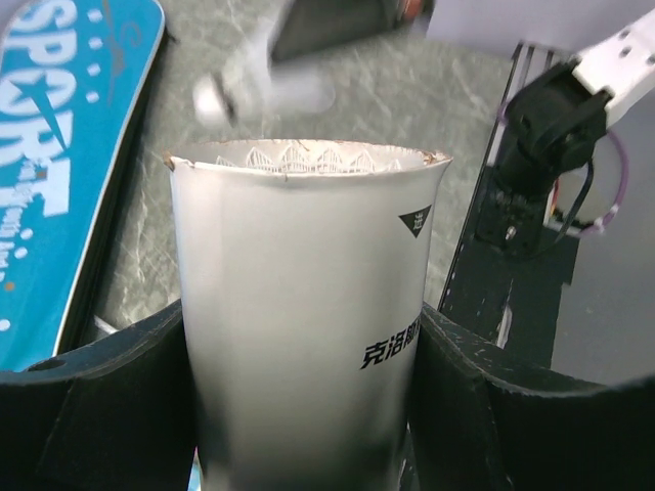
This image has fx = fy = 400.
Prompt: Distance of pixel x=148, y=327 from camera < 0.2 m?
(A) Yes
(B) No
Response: (A)

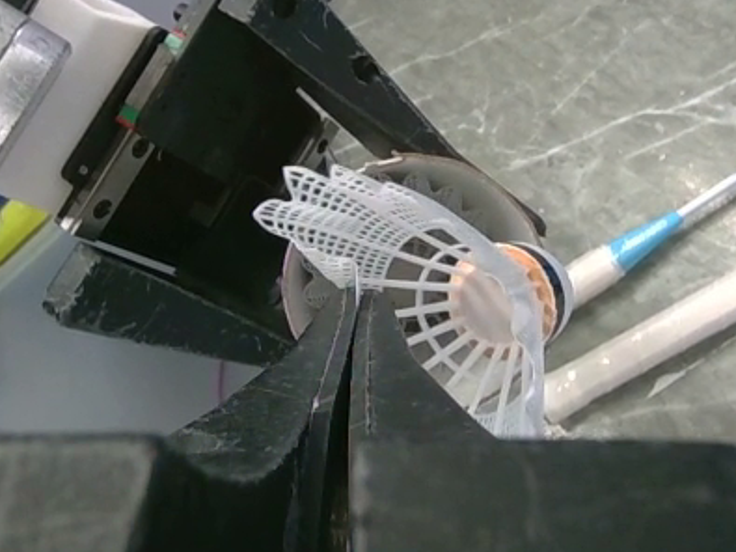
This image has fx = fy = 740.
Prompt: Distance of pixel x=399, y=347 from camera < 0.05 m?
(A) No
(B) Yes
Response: (A)

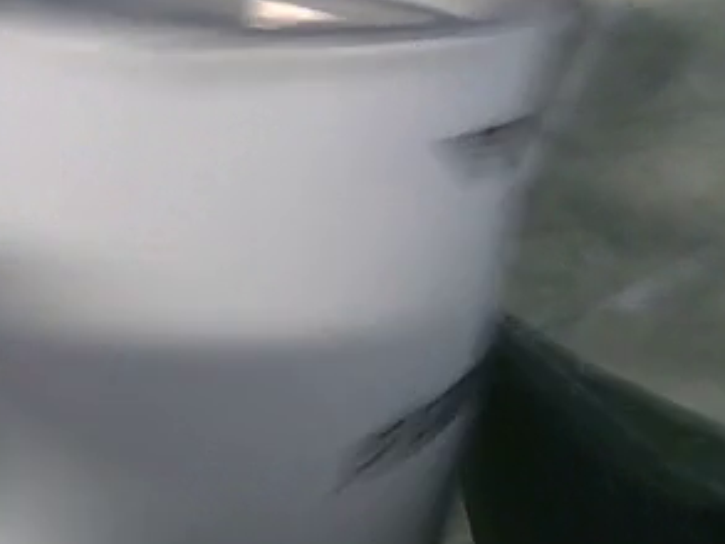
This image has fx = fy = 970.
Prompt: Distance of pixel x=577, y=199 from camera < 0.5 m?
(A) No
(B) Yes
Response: (B)

